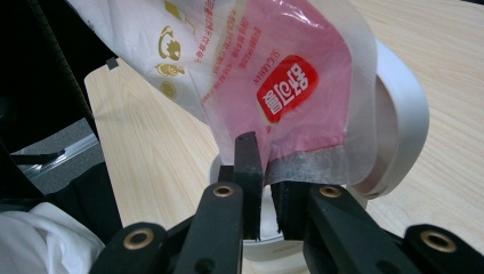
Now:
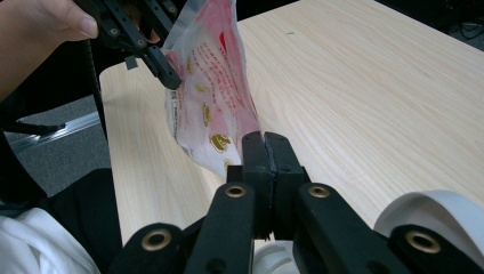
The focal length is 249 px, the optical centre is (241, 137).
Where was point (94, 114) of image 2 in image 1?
[90, 136]
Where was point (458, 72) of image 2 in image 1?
[406, 14]
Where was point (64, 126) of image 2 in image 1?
[64, 151]
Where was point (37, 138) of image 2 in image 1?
[39, 168]
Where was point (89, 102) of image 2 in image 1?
[85, 125]
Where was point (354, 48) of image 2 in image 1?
hidden
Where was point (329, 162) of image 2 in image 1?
hidden
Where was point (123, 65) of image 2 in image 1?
[105, 67]
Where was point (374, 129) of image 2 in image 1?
hidden
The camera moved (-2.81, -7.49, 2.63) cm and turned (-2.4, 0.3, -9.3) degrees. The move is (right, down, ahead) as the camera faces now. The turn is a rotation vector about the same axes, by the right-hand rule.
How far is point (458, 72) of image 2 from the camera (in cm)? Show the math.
Match in image 1: (406, 14)
Lens distortion: small
With the camera's turn undone = (406, 14) rotated by (2.4, -0.3, 9.3) degrees = (426, 30)
Shift in y = 30 - 72 = -42 px
Pixels from centre = 30 - 137 = -107 px
Depth = (focal length · move down - pixels from centre · move ahead) / shift = (249 · (-7.49) - (-107) · 2.63) / (-42) = (-1865.01 - (-281.41)) / (-42) = -1583.6 / (-42) = 37.7 cm
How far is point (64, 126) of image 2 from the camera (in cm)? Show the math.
Match in image 1: (64, 151)
Lens distortion: small
With the camera's turn undone = (64, 151) rotated by (2.4, -0.3, 9.3) degrees = (63, 112)
Shift in y = 112 - 126 = -14 px
Pixels from centre = 112 - 137 = -25 px
Depth = (focal length · move down - pixels from centre · move ahead) / shift = (249 · (-7.49) - (-25) · 2.63) / (-14) = (-1865.01 - (-65.75)) / (-14) = -1799.26 / (-14) = 128.5 cm
